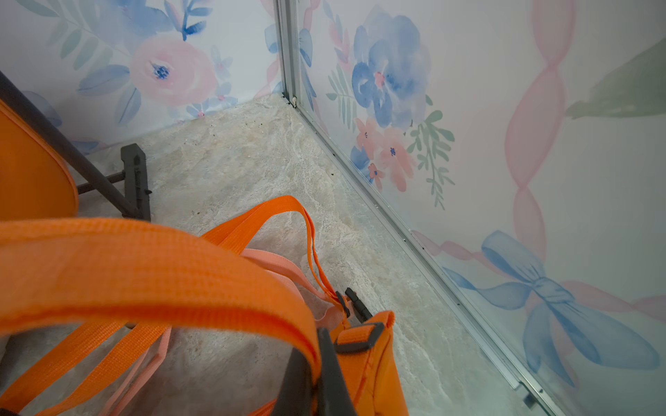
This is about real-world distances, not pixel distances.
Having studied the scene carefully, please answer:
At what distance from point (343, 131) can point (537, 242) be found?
347 mm

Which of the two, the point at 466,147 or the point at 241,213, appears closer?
the point at 466,147

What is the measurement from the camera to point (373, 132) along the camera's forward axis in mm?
397

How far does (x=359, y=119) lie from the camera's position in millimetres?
416

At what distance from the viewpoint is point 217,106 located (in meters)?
0.54

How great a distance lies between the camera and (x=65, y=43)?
0.36m

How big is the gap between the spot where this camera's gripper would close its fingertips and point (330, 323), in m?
0.20

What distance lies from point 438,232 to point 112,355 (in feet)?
1.40

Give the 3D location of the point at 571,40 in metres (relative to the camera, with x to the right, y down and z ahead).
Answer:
(0.175, -0.108, 0.161)

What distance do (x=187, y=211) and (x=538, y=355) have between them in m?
0.52

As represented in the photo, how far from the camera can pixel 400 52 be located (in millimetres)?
288

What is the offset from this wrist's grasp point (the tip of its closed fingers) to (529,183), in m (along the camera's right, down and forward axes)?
(0.197, -0.072, 0.122)

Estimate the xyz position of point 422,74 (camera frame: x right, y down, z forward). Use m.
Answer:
(0.122, -0.146, 0.272)

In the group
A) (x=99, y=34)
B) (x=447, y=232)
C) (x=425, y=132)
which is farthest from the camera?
(x=99, y=34)

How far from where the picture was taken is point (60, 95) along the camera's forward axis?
394 mm

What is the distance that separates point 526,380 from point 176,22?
0.72m

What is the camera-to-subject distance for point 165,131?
48.3 cm

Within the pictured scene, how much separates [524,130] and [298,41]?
452 mm

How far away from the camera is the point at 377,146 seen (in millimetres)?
398

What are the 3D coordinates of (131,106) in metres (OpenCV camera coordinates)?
(-0.366, -0.186, 0.457)

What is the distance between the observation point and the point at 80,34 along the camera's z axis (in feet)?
1.19

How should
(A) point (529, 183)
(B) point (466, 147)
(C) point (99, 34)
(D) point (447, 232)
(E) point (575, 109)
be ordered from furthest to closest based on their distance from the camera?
(C) point (99, 34), (D) point (447, 232), (B) point (466, 147), (A) point (529, 183), (E) point (575, 109)

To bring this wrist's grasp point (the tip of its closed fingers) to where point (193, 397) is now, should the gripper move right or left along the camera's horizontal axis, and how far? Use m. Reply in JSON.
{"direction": "left", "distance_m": 0.137}

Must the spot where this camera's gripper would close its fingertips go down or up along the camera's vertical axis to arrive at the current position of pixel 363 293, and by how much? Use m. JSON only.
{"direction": "down", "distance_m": 0.059}

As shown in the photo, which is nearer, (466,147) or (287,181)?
(466,147)

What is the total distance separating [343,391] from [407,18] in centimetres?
33.0
